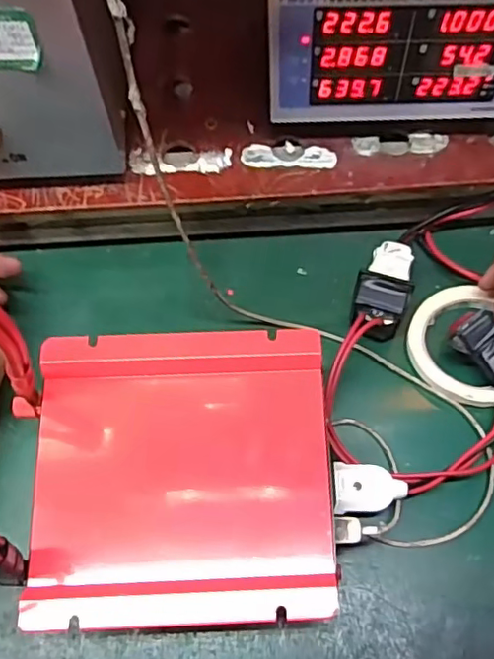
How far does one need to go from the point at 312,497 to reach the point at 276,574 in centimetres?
4.8

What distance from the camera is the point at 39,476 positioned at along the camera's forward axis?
0.329 m

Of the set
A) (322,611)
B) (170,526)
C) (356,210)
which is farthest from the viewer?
(356,210)

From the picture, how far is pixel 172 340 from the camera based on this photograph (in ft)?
1.195

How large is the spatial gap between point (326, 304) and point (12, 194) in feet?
0.759

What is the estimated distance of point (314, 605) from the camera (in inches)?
10.96

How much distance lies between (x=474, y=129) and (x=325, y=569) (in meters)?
0.334

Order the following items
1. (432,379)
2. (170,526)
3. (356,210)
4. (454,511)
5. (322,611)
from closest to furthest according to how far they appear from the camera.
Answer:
(322,611) → (170,526) → (454,511) → (432,379) → (356,210)

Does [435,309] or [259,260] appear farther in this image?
[259,260]

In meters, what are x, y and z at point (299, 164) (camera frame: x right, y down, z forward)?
(0.038, -0.109, 0.438)

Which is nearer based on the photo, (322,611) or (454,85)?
(322,611)

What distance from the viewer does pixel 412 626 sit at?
1.075 ft

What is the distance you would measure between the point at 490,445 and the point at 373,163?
215 mm

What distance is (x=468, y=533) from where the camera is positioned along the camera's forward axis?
1.163 ft

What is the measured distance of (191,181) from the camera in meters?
0.438

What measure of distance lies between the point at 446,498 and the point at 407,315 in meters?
0.137

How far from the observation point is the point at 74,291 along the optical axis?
0.464 meters

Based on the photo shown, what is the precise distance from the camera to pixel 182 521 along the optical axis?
32.8 cm

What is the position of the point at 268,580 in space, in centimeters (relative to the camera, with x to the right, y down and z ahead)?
(1.1, 13.5, 29.1)

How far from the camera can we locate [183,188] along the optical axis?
43.5cm

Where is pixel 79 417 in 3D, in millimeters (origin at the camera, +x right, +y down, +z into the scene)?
(-99, 54, 348)

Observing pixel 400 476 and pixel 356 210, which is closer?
pixel 400 476

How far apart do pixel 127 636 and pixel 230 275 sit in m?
0.274
